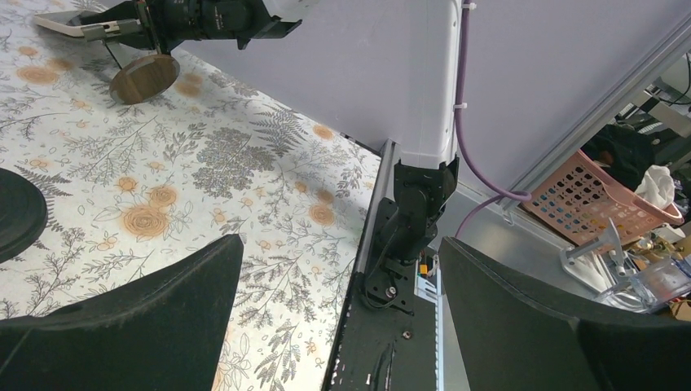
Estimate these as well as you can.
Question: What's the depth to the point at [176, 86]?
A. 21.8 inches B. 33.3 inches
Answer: A.

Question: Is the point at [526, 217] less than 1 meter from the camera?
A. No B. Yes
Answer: B.

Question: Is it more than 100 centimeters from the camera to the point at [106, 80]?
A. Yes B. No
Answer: B.

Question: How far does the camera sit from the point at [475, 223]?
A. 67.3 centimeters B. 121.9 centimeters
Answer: A.

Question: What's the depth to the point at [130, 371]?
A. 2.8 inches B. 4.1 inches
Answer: A.

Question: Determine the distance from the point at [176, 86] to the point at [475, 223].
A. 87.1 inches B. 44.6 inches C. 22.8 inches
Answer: C.

